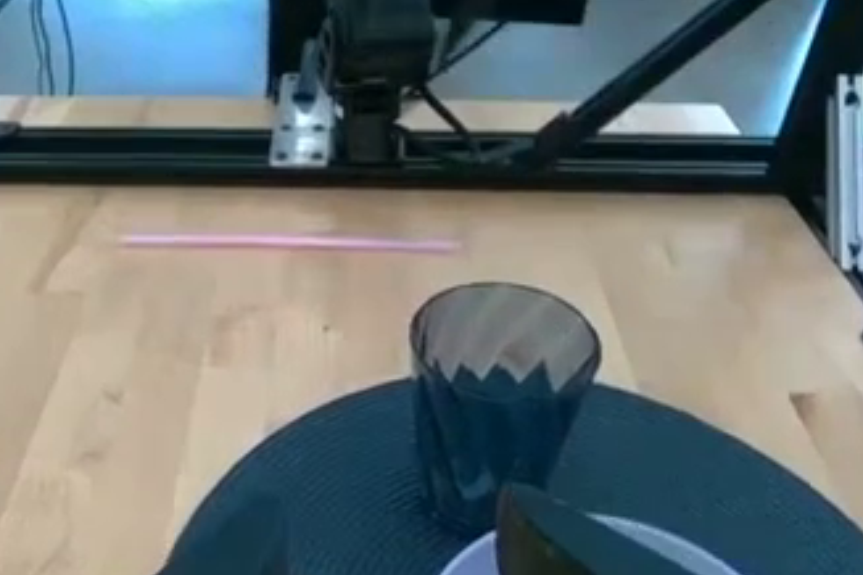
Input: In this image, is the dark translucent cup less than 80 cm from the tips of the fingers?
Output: Yes
